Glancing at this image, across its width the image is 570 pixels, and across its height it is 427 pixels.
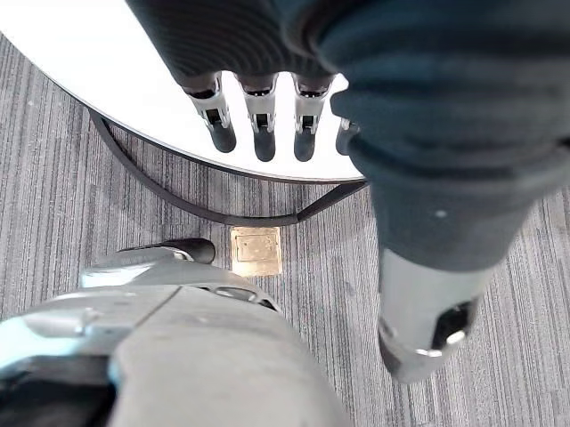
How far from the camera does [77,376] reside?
0.389 ft

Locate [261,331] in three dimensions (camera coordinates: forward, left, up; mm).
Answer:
(211, 24, -86)

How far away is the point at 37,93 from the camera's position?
23.72 inches

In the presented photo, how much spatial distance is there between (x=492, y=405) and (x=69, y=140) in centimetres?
118.2

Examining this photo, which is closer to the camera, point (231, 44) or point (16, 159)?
point (231, 44)

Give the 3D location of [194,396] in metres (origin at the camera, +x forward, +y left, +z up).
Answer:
(0.123, 0.045, -0.080)

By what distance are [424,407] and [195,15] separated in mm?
837

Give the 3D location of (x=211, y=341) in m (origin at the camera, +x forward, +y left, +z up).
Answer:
(0.160, 0.048, -0.071)

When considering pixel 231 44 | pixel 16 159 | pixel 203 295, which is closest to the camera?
pixel 231 44

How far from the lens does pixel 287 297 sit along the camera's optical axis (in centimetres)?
62.9

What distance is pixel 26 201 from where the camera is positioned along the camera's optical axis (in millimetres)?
573

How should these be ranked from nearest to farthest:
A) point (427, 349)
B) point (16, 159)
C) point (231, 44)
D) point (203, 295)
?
1. point (231, 44)
2. point (427, 349)
3. point (203, 295)
4. point (16, 159)

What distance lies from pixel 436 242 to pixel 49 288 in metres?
0.733

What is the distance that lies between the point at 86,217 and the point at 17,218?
5.54 inches

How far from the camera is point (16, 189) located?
1.880ft

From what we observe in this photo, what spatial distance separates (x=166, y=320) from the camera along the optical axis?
0.166 m

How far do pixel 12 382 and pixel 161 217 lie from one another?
509mm

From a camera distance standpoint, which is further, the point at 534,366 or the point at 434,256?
the point at 534,366

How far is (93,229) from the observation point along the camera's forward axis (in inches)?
22.77

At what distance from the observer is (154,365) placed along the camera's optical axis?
128mm

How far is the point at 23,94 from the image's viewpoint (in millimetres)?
598

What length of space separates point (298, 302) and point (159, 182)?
1.372ft
